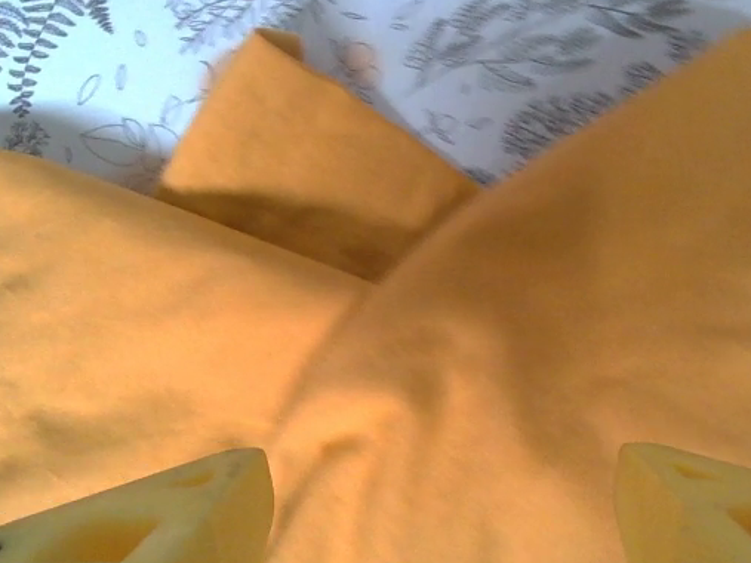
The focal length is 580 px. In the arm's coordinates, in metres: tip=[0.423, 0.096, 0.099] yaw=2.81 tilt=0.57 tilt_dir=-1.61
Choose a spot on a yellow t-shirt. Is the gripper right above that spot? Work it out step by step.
Yellow t-shirt: pixel (551, 344)
Where the gripper would land: (474, 424)
Error right in the image ≈ 0.018 m
Error up in the image ≈ 0.018 m
Image right, in the arm's axes = (cos(yaw), sin(yaw)) = (cos(2.81), sin(2.81)) = (-0.946, 0.326)
Image up, in the arm's axes = (-sin(yaw), cos(yaw)) = (-0.326, -0.946)
Move = error right × image right + error up × image up = 0.018 × (-0.946, 0.326) + 0.018 × (-0.326, -0.946) = (-0.023, -0.011) m
New position = tip + move = (0.423, 0.096) + (-0.023, -0.011) = (0.400, 0.085) m
Distance to move = √((-0.023)² + (-0.011)²) = 0.025 m
Lined up (within 0.02 m)? 0.025 ≥ 0.02, so no
